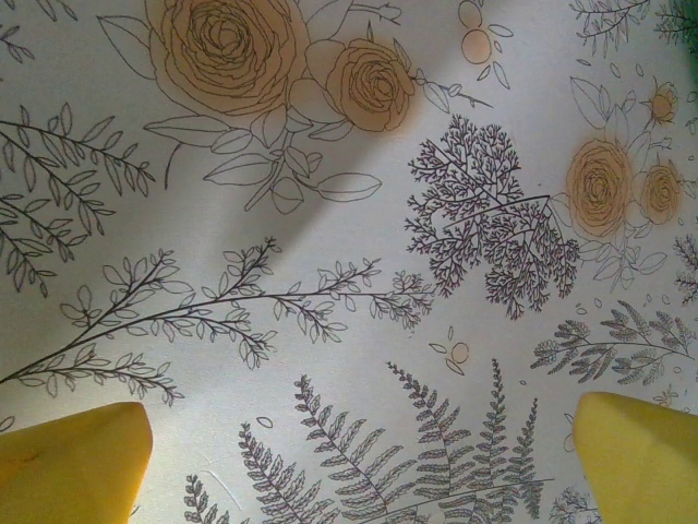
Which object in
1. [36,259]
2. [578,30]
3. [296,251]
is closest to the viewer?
[36,259]

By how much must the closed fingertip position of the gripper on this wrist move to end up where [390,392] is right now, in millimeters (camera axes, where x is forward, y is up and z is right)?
(41, -7, 10)

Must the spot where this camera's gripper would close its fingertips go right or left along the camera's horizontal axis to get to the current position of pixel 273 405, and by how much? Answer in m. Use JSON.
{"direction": "left", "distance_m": 0.024}

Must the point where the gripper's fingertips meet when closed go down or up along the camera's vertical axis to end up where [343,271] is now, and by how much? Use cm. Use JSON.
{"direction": "up", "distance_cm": 3.2}

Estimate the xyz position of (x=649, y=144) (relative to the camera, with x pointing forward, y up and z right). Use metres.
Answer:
(0.182, 0.051, 0.128)

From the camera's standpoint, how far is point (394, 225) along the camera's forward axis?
13.1 centimetres

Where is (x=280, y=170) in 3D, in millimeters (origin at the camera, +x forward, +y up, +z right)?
(115, 25, -19)

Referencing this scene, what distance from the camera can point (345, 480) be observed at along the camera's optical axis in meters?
0.129

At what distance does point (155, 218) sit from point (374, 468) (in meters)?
0.098

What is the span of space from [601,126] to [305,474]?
16.8 centimetres

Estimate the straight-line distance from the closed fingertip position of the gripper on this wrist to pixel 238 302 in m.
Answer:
0.044

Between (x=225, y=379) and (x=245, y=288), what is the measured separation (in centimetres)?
2.5

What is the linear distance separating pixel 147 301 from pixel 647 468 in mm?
108

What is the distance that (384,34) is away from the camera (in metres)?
0.125

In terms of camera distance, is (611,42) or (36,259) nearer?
(36,259)

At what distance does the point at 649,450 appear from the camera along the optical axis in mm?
71

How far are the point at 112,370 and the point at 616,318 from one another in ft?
0.616

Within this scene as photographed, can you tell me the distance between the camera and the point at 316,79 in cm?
11.7

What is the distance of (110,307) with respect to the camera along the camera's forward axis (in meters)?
0.100

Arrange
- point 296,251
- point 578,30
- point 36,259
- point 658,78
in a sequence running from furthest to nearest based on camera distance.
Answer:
point 658,78
point 578,30
point 296,251
point 36,259

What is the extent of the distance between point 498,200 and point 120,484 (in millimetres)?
134

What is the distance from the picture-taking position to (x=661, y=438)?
69 mm

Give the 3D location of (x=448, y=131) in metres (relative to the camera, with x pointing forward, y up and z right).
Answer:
(0.137, 0.042, 0.031)

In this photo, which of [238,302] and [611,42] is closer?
[238,302]

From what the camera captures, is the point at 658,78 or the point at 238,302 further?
the point at 658,78

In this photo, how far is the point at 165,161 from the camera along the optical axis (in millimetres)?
103

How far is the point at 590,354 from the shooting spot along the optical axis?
0.174 m
